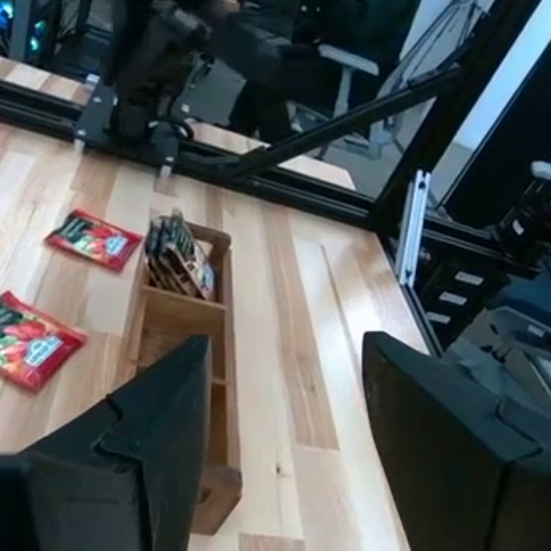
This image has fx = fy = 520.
(1) From the camera's perspective, should a hand pushing the red tea sachet seen at column 11, row 336 sideways toward the gripper start on its left or right side?
a. left
b. right
Solution: a. left
(2) If the left and right halves of the photo were swapped, would the part of the wooden tray seen at column 171, row 317 end up in the right half?
a. no
b. yes
Solution: b. yes
(3) In normalised coordinates running from -1 at the left edge to +1 at the right edge, is the wooden tray seen at column 171, row 317's horizontal coordinate positive or negative?
a. positive
b. negative
Solution: b. negative
